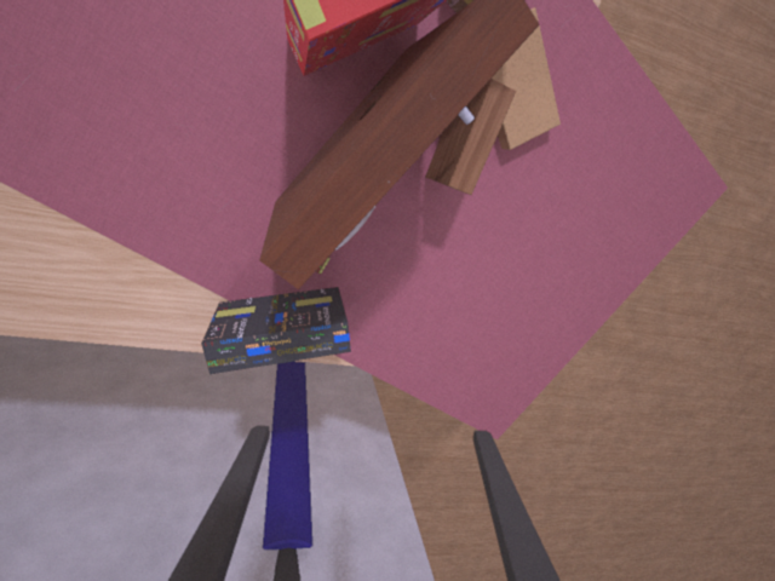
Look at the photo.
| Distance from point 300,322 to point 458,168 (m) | 0.187 |
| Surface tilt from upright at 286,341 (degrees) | 90 |
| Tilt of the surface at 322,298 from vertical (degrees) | 0 |
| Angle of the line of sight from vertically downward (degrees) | 26 |
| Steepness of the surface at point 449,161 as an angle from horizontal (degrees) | 90 |
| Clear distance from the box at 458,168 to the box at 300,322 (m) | 0.142 |
